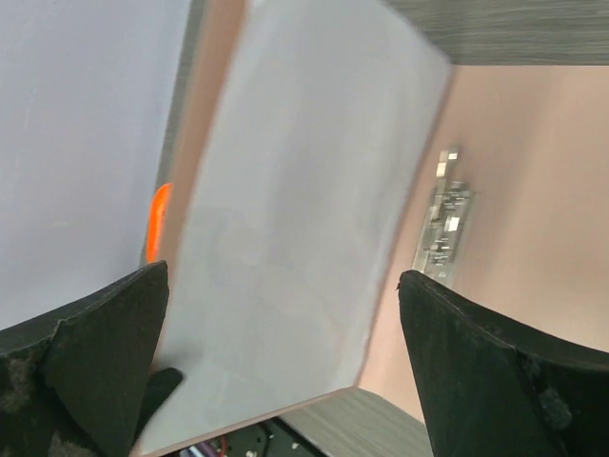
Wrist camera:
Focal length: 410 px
how far between the surface at 168,92 and the white cover near 302,219
(in centimeters) Reply in plain English.
Somewhere around 46.6 cm.
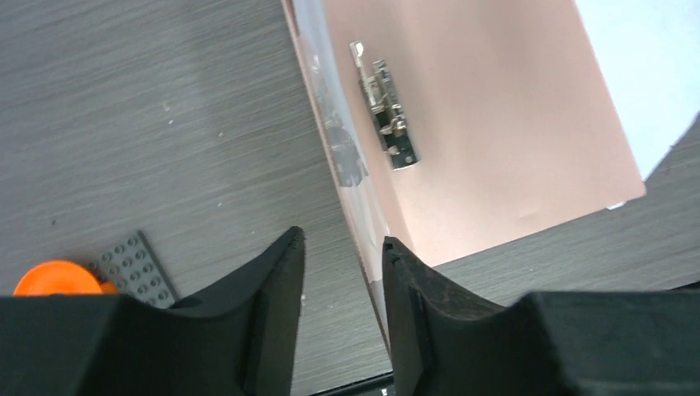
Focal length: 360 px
how far between the surface at 380,242 and the surface at 253,219
(in centimeters) Reply in plain English.
Somewhere around 13.4 cm.
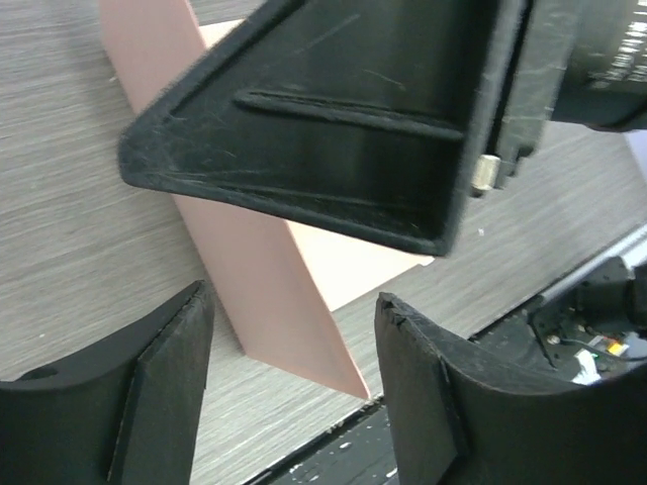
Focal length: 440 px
how far between the surface at 71,341 and the pink cover near 270,274
(in centimeters) Reply in plain English.
Somewhere around 18.4 cm.
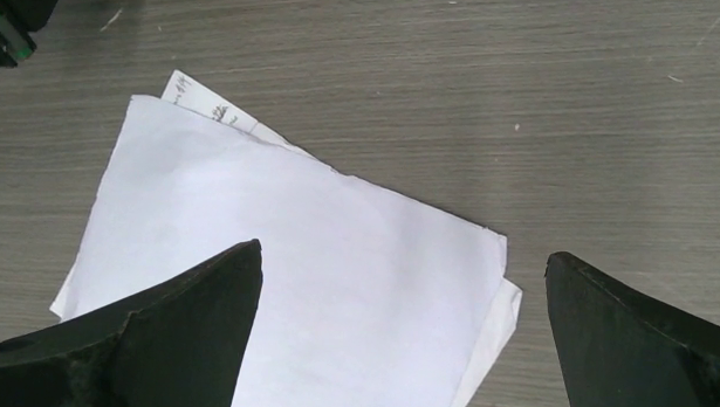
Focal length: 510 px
how far between the sheets near 299,283 and the surface at 719,104
(in centimeters) Reply in plain English.
Somewhere around 28.5 cm.
